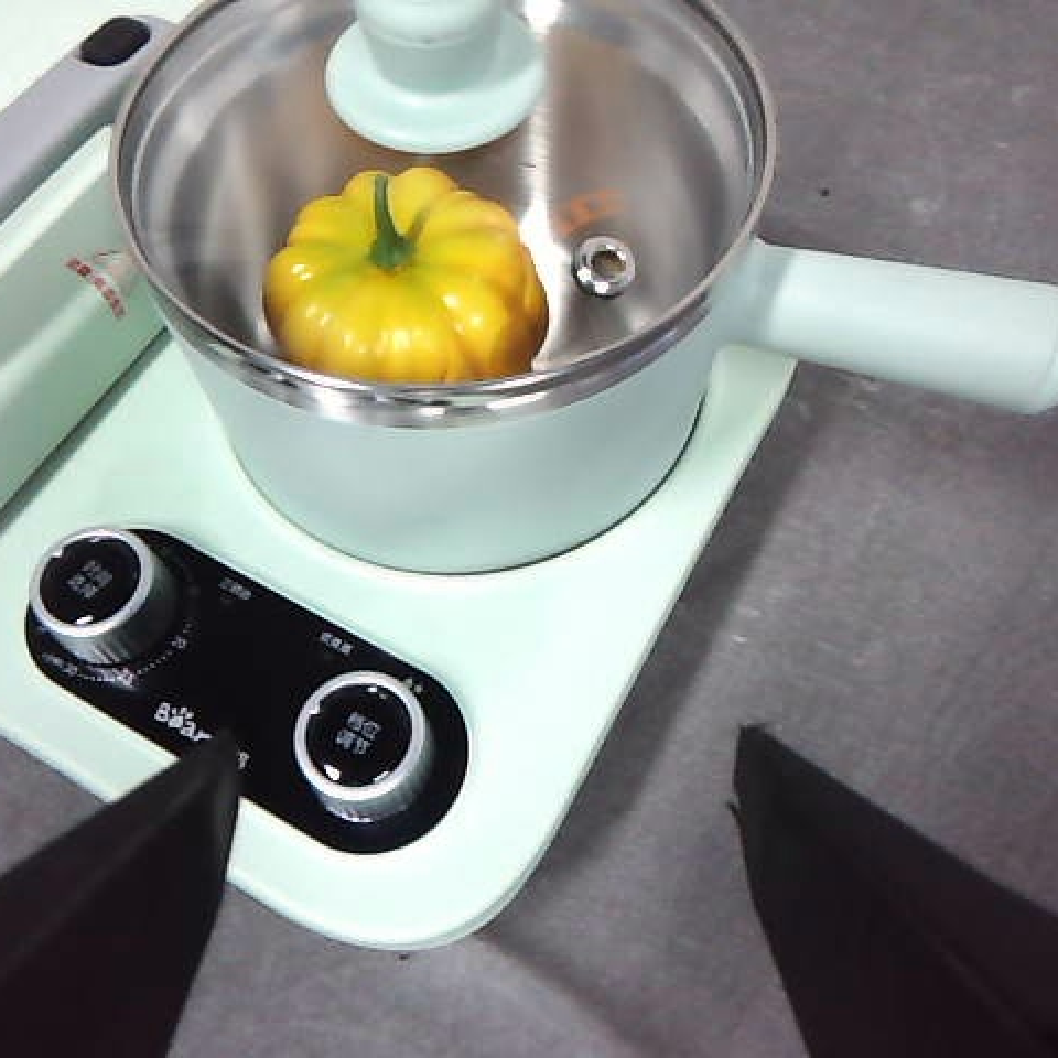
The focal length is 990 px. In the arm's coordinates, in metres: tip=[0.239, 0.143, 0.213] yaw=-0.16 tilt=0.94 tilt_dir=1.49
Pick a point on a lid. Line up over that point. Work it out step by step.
Lid: at (446, 133)
Where the gripper would land: (546, 986)
Offset right in the image ~ -0.011 m
Offset up in the image ~ 0.145 m
Image right, in the arm's axes = (cos(yaw), sin(yaw)) = (cos(-0.16), sin(-0.16)) = (0.987, -0.159)
Image up, in the arm's axes = (-sin(yaw), cos(yaw)) = (0.159, 0.987)
Move = offset right * image right + offset up * image up = -0.011 * (0.987, -0.159) + 0.145 * (0.159, 0.987) = (0.012, 0.145) m
New position = tip + move = (0.239, 0.143) + (0.012, 0.145) = (0.251, 0.288) m
Length of the move = sqrt(0.012**2 + 0.145**2) = 0.145 m
Lined up to begin with (within 0.02 m)? 0.145 >= 0.02, so no
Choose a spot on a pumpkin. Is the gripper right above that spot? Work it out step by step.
Pumpkin: at (404, 274)
Where the gripper would land: (546, 986)
Offset right in the image ~ -0.030 m
Offset up in the image ~ 0.159 m
Image right, in the arm's axes = (cos(yaw), sin(yaw)) = (cos(-0.16), sin(-0.16)) = (0.987, -0.159)
Image up, in the arm's axes = (-sin(yaw), cos(yaw)) = (0.159, 0.987)
Move = offset right * image right + offset up * image up = -0.030 * (0.987, -0.159) + 0.159 * (0.159, 0.987) = (-0.004, 0.162) m
New position = tip + move = (0.239, 0.143) + (-0.004, 0.162) = (0.235, 0.305) m
Length of the move = sqrt((-0.004)**2 + 0.162**2) = 0.162 m
Lined up (within 0.02 m)? 0.162 >= 0.02, so no
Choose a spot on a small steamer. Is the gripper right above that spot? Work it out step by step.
Small steamer: at (466, 472)
Where the gripper would land: (546, 986)
Offset right in the image ~ -0.012 m
Offset up in the image ~ 0.092 m
Image right, in the arm's axes = (cos(yaw), sin(yaw)) = (cos(-0.16), sin(-0.16)) = (0.987, -0.159)
Image up, in the arm's axes = (-sin(yaw), cos(yaw)) = (0.159, 0.987)
Move = offset right * image right + offset up * image up = -0.012 * (0.987, -0.159) + 0.092 * (0.159, 0.987) = (0.003, 0.093) m
New position = tip + move = (0.239, 0.143) + (0.003, 0.093) = (0.242, 0.236) m
Length of the move = sqrt(0.003**2 + 0.093**2) = 0.093 m
Lined up (within 0.02 m)? 0.093 >= 0.02, so no
